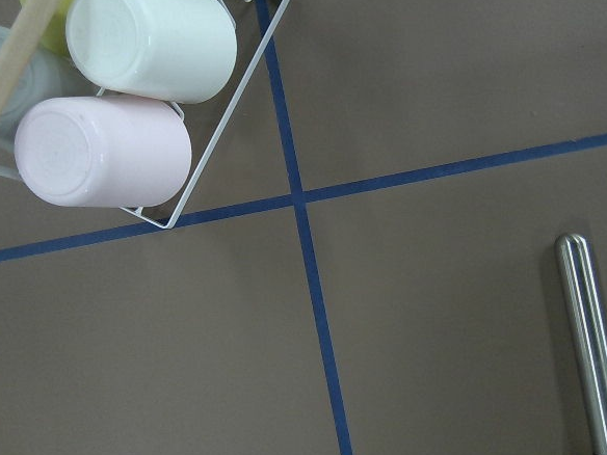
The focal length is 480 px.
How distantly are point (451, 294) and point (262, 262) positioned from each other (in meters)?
0.159

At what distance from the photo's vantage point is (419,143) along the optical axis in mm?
404

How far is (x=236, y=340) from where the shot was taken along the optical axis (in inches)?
15.92

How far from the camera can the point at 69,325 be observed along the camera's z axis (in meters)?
0.409

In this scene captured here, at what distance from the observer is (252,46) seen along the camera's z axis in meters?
0.410

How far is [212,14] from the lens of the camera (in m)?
0.297

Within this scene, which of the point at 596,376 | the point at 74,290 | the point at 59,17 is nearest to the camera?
the point at 59,17

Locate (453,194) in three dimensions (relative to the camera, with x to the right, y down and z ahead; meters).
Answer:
(0.125, -0.027, 0.402)

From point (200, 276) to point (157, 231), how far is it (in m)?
0.053

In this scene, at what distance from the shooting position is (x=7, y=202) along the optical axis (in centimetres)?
41.4

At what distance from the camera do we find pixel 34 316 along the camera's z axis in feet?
1.346

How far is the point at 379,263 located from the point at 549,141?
17.3cm

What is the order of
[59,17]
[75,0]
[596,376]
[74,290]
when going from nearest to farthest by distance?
[75,0]
[59,17]
[596,376]
[74,290]

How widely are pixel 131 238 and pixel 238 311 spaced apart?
110mm

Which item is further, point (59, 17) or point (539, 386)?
point (539, 386)

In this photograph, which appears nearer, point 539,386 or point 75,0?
point 75,0

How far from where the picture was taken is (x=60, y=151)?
24.9 cm

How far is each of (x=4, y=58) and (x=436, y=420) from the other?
0.387m

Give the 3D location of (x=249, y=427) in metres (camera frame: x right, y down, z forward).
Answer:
(-0.044, 0.166, 0.402)

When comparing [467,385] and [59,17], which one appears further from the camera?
[467,385]

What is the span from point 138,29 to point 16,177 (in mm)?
109

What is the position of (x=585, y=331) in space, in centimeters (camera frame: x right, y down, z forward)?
(22.0, 8.2, 37.8)

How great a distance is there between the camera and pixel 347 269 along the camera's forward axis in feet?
1.323
